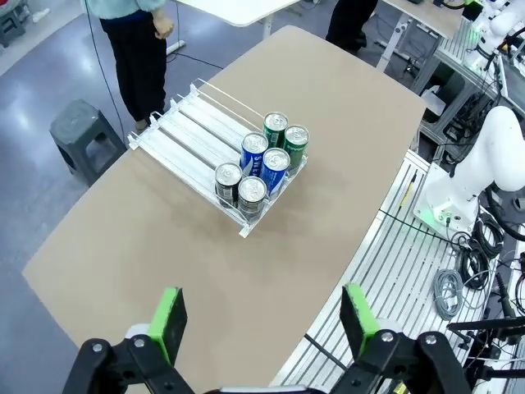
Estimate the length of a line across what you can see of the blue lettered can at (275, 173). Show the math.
Physical size ≈ 4.5 cm
Opposite edges: (262, 168), (284, 176)
Apparent size = sqrt((284 - 262)^2 + (176 - 168)^2) = 23 px
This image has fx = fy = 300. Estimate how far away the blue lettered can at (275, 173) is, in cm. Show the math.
Depth = focal length * physical size / apparent size = 300 * 4.5 / 23 = 58.7 cm
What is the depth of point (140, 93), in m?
1.327
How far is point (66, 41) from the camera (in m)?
2.114
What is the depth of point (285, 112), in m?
0.792
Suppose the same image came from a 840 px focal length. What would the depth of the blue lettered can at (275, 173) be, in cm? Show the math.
Depth = focal length * physical size / apparent size = 840 * 4.5 / 23 = 164.3 cm
